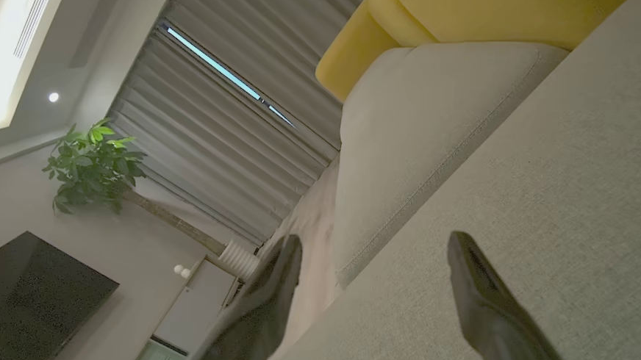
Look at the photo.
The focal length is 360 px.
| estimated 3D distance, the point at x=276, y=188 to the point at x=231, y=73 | 46.8 inches |
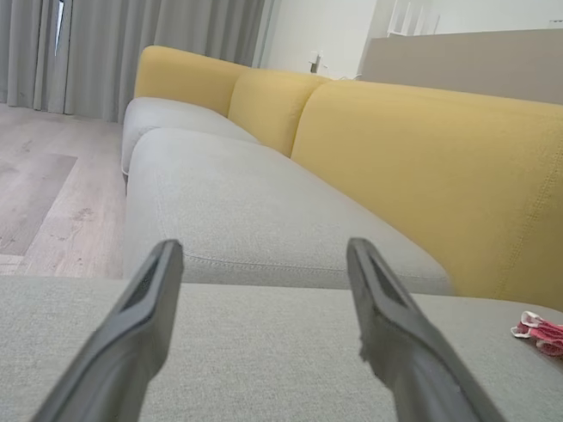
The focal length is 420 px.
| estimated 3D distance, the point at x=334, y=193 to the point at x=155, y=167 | 18.2 inches |
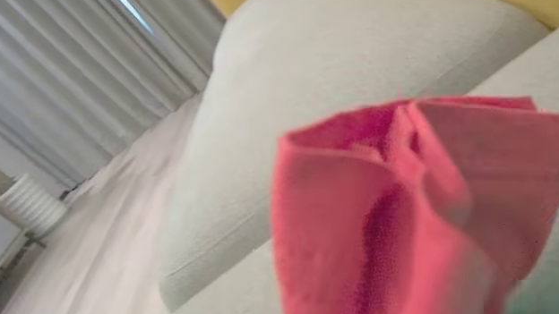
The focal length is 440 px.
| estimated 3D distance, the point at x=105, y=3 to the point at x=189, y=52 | 24.2 inches |
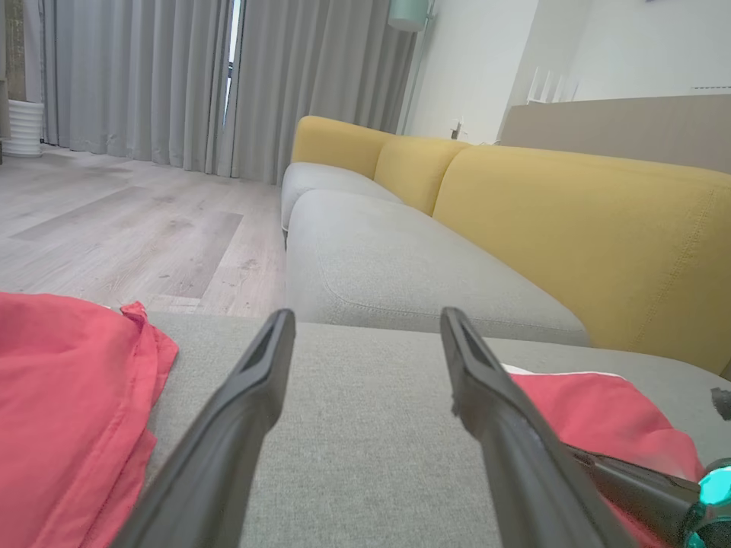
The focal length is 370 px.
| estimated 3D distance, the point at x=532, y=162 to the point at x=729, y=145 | 17.7 inches |
